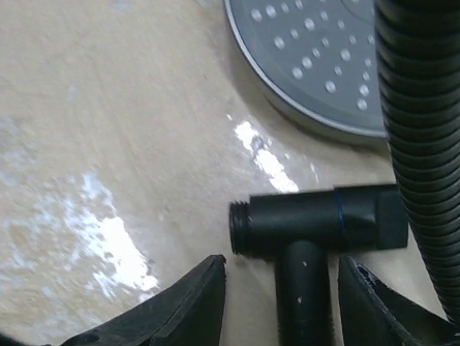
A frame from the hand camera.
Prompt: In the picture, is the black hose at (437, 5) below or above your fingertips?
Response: Above

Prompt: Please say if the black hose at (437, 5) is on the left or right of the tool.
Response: Right

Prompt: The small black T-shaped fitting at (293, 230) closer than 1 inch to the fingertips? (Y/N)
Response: Y

